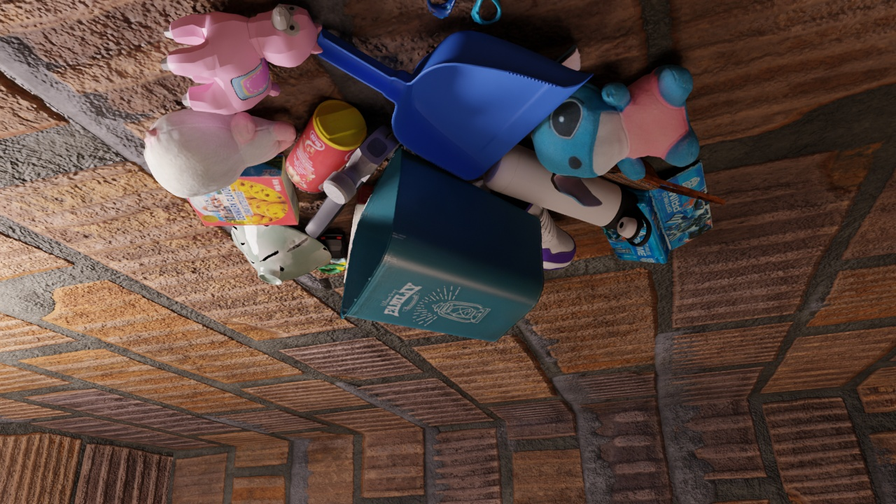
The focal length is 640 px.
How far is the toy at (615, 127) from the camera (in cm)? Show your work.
Edge pixels: (534, 151), (692, 87)
Real size: about 20.1 cm
Size in pixels = sqrt((692 - 534)^2 + (151 - 87)^2) = 170 px
Distance = focal length * real size / size in pixels = 640 * 20.1 / 170 = 75.7 cm
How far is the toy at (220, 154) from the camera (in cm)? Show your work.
Edge pixels: (146, 164), (294, 128)
Real size: about 18.6 cm
Size in pixels = sqrt((294 - 146)^2 + (164 - 128)^2) = 152 px
Distance = focal length * real size / size in pixels = 640 * 18.6 / 152 = 78.3 cm
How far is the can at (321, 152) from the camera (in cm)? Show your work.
Edge pixels: (354, 106), (294, 184)
Real size: about 12.4 cm
Size in pixels = sqrt((354 - 294)^2 + (184 - 106)^2) = 98 px
Distance = focal length * real size / size in pixels = 640 * 12.4 / 98 = 81.0 cm
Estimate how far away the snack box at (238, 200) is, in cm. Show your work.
Edge pixels: (187, 199), (298, 199)
Real size: about 15.9 cm
Size in pixels = 298 - 187 = 111 px
Distance = focal length * real size / size in pixels = 640 * 15.9 / 111 = 91.7 cm
